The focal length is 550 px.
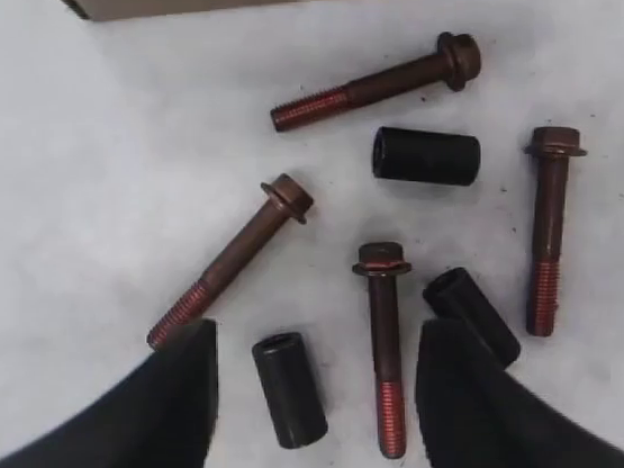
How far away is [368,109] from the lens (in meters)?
0.20

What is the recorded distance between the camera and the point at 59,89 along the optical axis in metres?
0.19

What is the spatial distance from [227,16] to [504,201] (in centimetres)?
11.9

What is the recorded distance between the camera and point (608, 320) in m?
0.21

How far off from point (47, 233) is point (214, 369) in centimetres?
10.7

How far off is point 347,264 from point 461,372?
0.11 m

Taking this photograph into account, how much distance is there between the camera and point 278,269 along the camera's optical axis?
0.20 m

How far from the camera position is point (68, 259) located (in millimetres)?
192

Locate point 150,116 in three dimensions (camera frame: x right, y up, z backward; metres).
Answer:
(-0.056, 0.041, -0.191)

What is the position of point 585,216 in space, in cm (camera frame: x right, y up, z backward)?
(10.1, 0.7, -20.6)

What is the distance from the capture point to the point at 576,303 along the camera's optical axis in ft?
0.68

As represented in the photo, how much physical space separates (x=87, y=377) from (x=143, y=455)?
0.439 ft

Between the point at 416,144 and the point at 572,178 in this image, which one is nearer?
the point at 416,144

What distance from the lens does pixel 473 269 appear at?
0.20 metres

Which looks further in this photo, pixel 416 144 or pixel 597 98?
pixel 597 98

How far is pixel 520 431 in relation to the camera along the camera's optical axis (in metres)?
0.08
